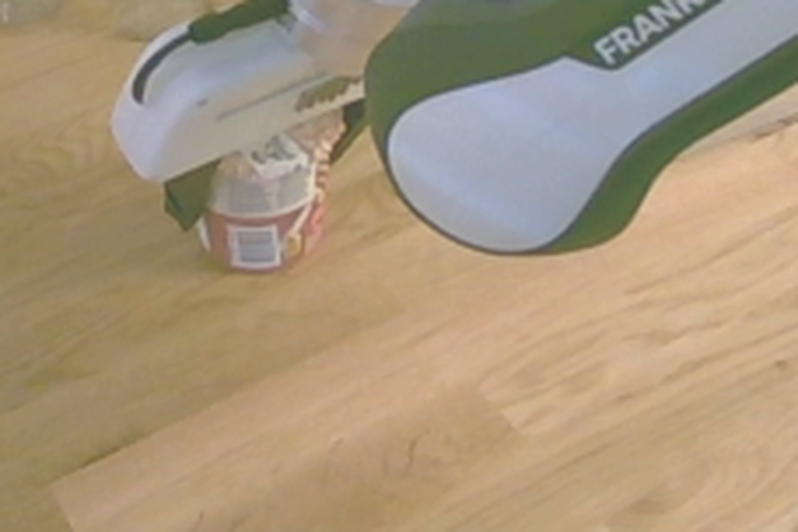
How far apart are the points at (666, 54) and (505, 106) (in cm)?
5.3
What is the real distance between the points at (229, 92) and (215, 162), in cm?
8.6
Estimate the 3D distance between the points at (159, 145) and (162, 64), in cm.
4.5
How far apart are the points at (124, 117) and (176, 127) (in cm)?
3.3
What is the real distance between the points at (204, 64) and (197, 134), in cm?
4.2
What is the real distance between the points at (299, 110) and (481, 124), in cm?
22.1
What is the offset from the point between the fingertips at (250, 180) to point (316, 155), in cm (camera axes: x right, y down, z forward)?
3.6, -1.3, 1.4
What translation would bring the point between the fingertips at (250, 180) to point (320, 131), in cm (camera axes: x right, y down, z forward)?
3.8, -2.6, 0.2
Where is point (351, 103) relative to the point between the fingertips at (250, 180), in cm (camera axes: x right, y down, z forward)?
5.3, -4.2, -3.3
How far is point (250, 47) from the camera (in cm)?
57.5
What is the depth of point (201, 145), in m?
0.61
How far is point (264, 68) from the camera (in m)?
0.58
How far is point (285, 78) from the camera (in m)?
0.61
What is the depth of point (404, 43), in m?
0.44
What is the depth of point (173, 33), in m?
0.57
